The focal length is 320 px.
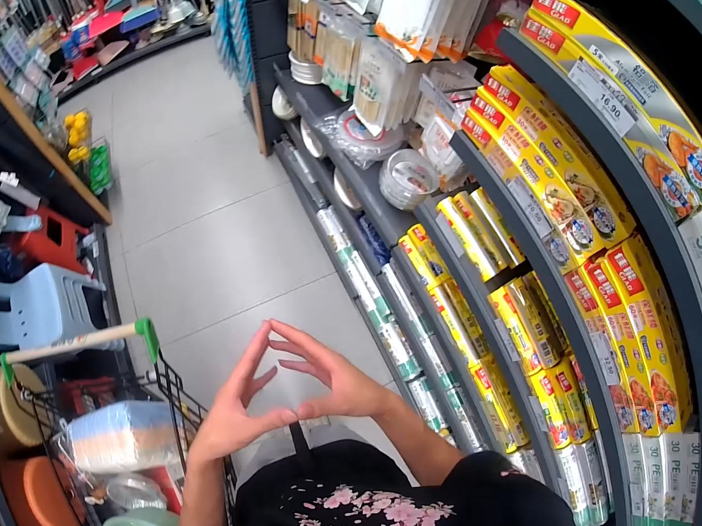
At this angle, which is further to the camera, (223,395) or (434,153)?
(434,153)

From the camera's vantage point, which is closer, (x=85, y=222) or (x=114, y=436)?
(x=114, y=436)

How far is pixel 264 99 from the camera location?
141.1cm

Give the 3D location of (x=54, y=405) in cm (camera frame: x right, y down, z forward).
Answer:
(-94.9, 46.1, 62.7)

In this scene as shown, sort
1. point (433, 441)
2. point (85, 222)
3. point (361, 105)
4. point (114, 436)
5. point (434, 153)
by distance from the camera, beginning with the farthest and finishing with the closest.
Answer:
1. point (85, 222)
2. point (361, 105)
3. point (434, 153)
4. point (114, 436)
5. point (433, 441)

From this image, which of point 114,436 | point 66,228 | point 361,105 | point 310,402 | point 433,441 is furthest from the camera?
point 66,228

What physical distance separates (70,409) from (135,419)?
0.582 metres

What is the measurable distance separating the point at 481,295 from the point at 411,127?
70.1 centimetres

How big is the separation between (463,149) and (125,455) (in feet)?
2.845

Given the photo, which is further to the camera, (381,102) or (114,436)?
(381,102)

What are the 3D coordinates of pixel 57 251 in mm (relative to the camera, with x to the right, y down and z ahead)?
(-1265, -64, 963)

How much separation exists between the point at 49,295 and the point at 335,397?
3.665ft

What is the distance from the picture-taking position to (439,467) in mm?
367

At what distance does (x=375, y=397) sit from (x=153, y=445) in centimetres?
50.5

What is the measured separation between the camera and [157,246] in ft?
5.269

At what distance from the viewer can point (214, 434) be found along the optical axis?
282 millimetres

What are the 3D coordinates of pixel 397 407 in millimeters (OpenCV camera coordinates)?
(60, 176, 364)

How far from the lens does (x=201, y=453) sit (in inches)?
10.96

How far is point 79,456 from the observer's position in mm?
467

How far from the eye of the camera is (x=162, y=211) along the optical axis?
1.677 metres

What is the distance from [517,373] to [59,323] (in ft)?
4.496

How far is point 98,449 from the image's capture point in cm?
45.8

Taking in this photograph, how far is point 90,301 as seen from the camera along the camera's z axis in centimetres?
106.8
